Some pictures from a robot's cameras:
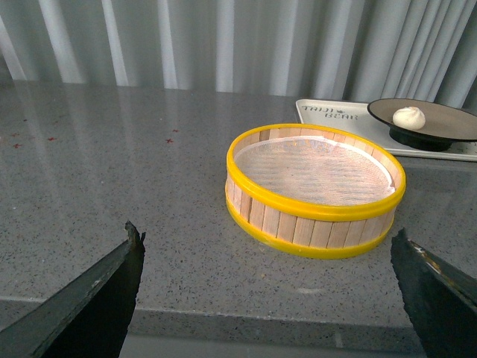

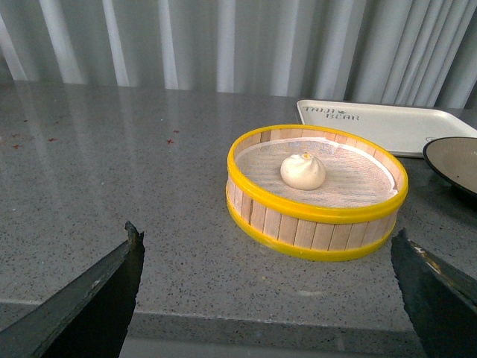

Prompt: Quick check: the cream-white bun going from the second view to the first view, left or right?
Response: Right

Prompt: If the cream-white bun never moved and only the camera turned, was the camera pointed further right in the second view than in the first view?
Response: Yes

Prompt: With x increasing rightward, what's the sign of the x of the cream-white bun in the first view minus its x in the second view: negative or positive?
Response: Positive

